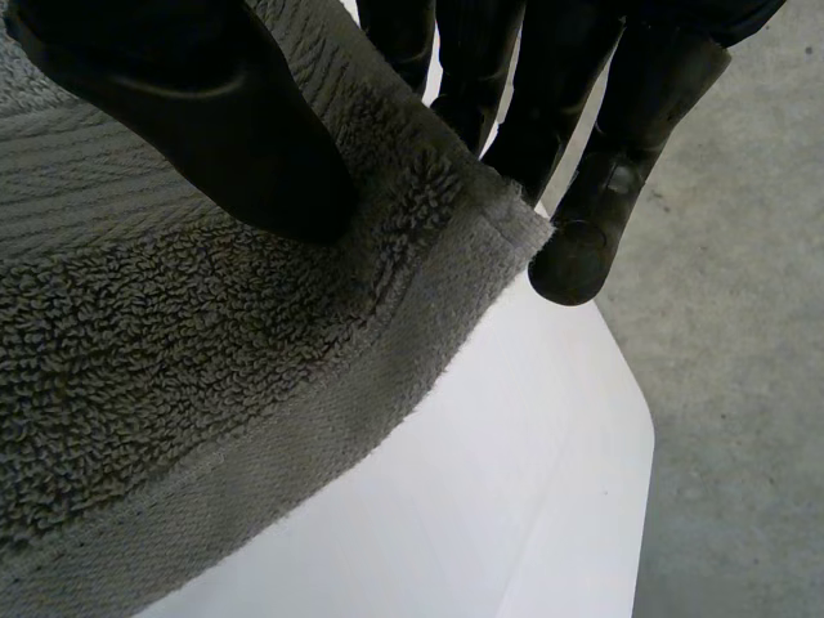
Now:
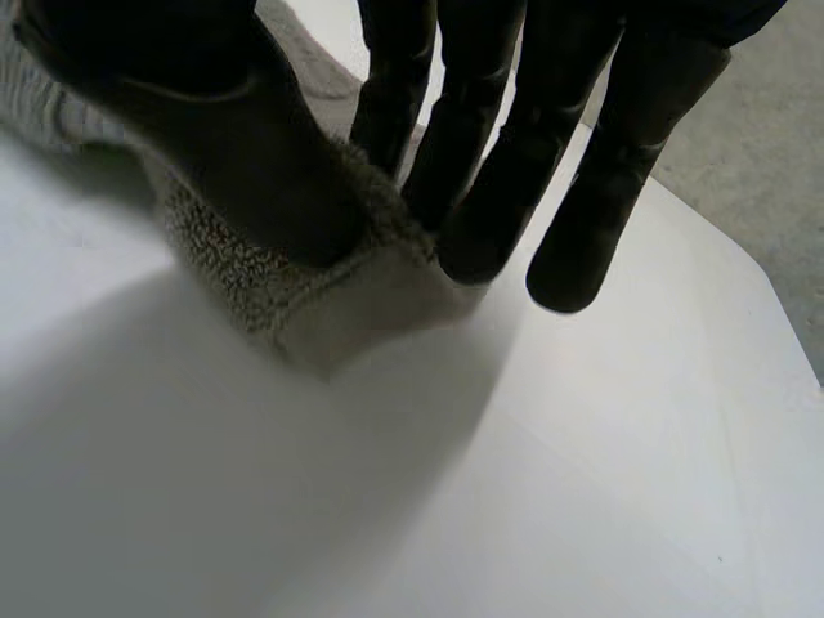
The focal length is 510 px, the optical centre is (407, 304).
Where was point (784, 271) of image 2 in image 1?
[675, 438]
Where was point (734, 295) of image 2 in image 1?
[599, 470]
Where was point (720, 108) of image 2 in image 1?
[680, 265]
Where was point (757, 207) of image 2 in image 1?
[675, 371]
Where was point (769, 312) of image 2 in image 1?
[629, 493]
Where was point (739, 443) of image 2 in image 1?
out of view
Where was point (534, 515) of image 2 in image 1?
out of view
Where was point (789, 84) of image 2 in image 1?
[749, 272]
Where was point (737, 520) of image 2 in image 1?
out of view
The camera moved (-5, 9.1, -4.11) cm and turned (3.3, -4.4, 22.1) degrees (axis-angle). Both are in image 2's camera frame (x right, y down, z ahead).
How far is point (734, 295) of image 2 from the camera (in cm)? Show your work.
Same point in image 1: (599, 470)
Lens distortion: small
With the camera's turn undone = (599, 470) rotated by (-3.3, 4.4, -22.1) degrees = (705, 412)
Shift in y = 412 - 295 = 117 px
Pixels from centre = 412 - 304 = 108 px
Depth = (focal length * move down - pixels from centre * move ahead) / shift = (510 * 9.1 - 108 * (-4.11)) / 117 = (4641 - (-443.88)) / 117 = 5084.88 / 117 = 43.5 cm
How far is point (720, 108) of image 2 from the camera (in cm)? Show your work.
Same point in image 1: (680, 265)
Lens distortion: small
With the camera's turn undone = (680, 265) rotated by (-3.3, 4.4, -22.1) degrees = (698, 182)
Shift in y = 182 - 108 = 74 px
Pixels from centre = 182 - 304 = -122 px
Depth = (focal length * move down - pixels from centre * move ahead) / shift = (510 * 9.1 - (-122) * (-4.11)) / 74 = (4641 - 501.42) / 74 = 4139.58 / 74 = 55.9 cm
